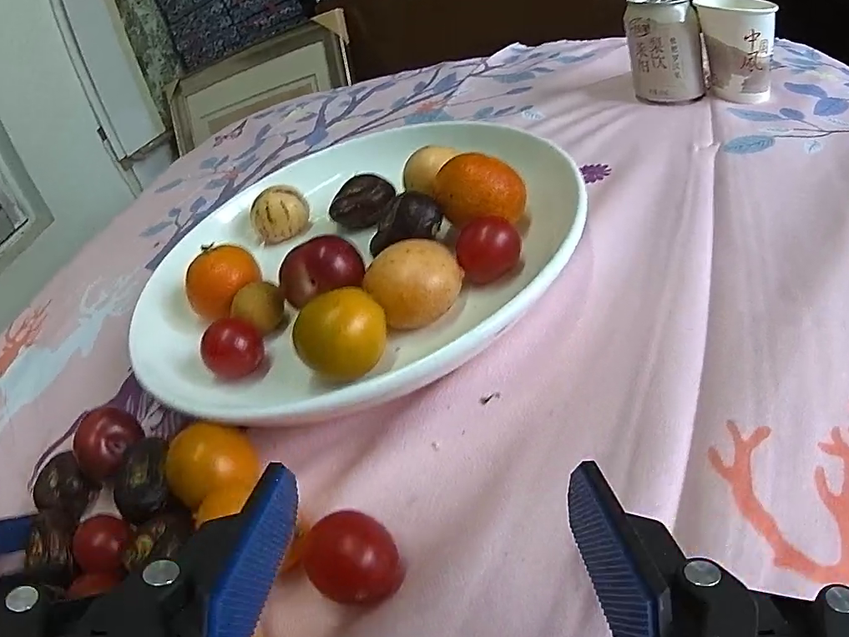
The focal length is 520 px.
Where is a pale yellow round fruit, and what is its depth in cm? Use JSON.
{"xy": [415, 278], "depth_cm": 21.4}
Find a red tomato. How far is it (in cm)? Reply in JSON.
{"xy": [350, 557], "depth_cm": 13.8}
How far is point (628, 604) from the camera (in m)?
0.076
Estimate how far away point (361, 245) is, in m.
0.297
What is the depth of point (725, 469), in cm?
14.0
